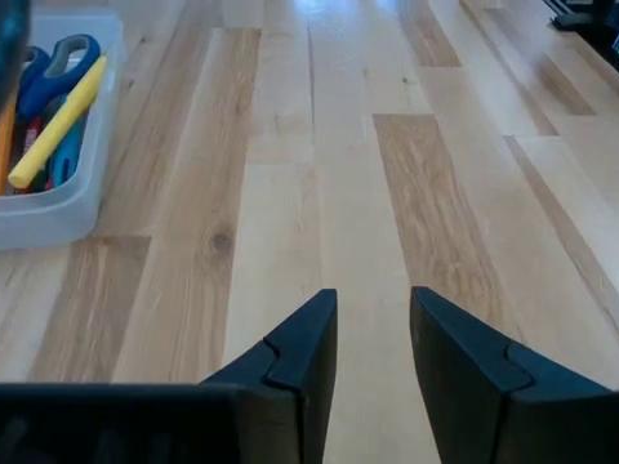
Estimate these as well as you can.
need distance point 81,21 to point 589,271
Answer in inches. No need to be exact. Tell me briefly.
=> 15 in
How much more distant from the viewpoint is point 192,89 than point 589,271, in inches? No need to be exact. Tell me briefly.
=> About 5 in.
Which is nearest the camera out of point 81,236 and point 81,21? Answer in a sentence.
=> It looks like point 81,236 is nearer.
